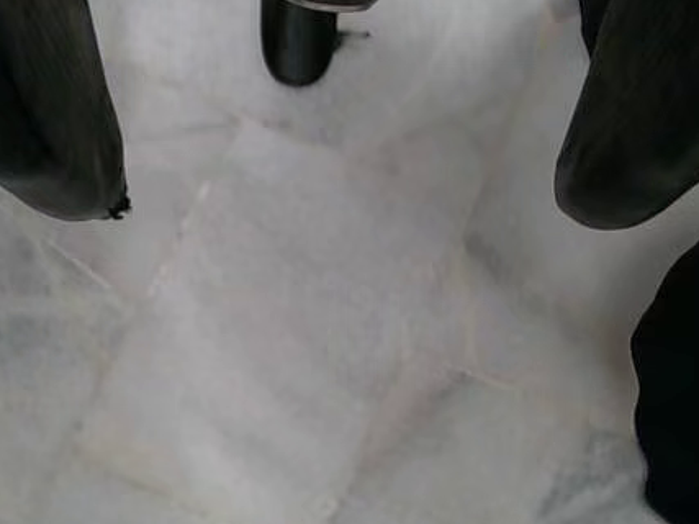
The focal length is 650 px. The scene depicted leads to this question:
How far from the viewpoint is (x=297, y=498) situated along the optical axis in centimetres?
64.5

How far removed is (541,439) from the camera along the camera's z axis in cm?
66.5

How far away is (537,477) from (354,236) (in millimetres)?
310

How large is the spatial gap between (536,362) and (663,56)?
2.045 ft

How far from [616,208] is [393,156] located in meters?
0.531

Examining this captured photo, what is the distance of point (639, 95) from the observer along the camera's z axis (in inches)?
3.06

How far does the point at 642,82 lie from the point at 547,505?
67.1cm

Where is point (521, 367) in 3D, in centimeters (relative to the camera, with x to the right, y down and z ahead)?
(17.3, 10.7, 66.3)

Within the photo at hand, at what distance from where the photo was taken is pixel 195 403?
0.635 m

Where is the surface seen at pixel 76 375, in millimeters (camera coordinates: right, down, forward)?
(-267, 111, 623)

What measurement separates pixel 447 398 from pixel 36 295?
0.411 m

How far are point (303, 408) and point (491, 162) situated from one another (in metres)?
0.301

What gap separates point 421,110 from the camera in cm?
61.4

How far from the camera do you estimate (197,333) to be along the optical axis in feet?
2.078

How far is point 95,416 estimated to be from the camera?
0.625 metres

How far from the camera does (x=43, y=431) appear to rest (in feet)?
2.038

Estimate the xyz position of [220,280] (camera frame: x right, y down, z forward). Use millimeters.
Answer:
(-125, 18, 621)

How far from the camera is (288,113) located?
0.603 m

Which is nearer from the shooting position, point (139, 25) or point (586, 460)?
point (139, 25)
